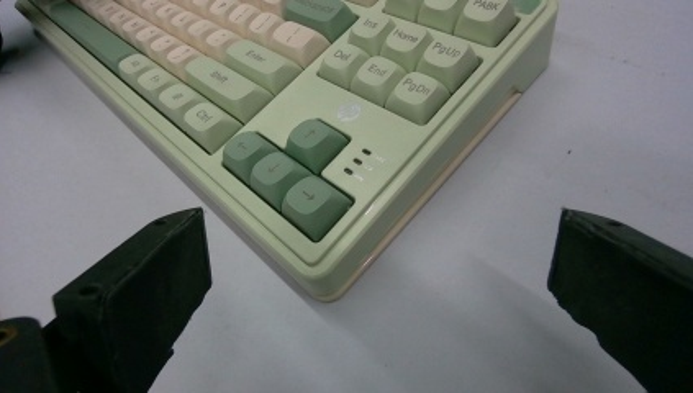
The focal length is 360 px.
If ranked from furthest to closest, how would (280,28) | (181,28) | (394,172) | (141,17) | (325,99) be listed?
(141,17) → (181,28) → (280,28) → (325,99) → (394,172)

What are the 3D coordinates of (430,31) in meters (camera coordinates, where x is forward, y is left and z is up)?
(0.148, -0.035, 0.069)

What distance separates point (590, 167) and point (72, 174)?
24.5 cm

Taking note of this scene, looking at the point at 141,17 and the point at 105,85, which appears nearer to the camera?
the point at 105,85

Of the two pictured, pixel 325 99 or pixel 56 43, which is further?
pixel 56 43

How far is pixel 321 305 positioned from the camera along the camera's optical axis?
127mm

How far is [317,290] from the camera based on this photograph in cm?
11.9

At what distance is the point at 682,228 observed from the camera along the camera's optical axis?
118mm

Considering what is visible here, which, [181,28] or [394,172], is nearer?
[394,172]

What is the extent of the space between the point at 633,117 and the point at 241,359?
179mm

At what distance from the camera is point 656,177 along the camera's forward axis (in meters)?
0.129

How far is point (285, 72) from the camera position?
0.158 m

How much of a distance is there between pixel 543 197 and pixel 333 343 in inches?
3.68

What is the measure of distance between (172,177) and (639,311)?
6.95 inches

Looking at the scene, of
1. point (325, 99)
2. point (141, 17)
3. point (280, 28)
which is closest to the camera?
point (325, 99)

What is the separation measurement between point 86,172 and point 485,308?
0.202m

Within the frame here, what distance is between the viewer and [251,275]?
0.138 meters

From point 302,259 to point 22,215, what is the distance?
0.165 m

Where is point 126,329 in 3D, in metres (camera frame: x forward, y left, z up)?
(0.061, 0.038, -0.023)

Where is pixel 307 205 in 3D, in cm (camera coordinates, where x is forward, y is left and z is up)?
(11.5, 1.3, -0.3)

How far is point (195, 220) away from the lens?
3.36 inches

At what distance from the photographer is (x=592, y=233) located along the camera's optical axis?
7.4 centimetres

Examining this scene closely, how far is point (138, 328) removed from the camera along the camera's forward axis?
64 millimetres
